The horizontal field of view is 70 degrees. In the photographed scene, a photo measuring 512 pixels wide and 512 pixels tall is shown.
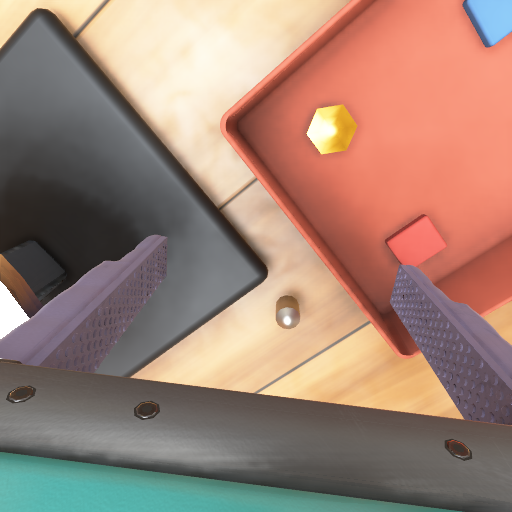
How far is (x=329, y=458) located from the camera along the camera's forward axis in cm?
6.3

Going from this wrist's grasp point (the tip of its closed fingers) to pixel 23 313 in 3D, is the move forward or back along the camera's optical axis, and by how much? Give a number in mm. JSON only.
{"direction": "back", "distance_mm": 83}

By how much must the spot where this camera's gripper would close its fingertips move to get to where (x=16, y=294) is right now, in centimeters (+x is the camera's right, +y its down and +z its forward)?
(-9.9, 0.6, -7.8)

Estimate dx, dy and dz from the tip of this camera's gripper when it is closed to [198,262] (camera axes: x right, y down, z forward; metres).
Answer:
(-0.054, -0.003, 0.049)

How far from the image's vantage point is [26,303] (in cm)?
13.2

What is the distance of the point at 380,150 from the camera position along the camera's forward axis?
239 millimetres

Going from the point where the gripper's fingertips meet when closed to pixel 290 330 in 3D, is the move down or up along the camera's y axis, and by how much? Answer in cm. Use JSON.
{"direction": "down", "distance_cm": 5.1}

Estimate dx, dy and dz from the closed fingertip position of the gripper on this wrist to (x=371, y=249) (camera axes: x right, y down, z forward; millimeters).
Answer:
(69, -12, 53)

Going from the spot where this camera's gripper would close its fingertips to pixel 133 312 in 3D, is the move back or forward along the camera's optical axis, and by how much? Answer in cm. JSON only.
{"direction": "back", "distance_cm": 4.5}

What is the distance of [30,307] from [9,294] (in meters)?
0.012

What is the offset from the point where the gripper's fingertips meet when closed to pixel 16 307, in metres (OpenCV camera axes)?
(-0.095, 0.010, -0.084)

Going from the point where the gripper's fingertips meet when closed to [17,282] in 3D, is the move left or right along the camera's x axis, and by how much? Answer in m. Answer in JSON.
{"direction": "left", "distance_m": 0.100}

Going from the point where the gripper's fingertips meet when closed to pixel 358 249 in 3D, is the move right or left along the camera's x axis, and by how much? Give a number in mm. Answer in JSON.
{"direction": "right", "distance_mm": 60}

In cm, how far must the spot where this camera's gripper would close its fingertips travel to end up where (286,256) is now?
6.4

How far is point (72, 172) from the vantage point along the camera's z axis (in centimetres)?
24.0

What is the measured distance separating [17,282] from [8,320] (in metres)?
0.015

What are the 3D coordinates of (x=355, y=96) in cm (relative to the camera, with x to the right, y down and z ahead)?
(6.2, -10.0, 22.9)

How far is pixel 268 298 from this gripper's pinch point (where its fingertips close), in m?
0.079

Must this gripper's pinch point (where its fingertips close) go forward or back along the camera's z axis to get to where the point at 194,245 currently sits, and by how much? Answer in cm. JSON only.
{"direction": "forward", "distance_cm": 4.5}
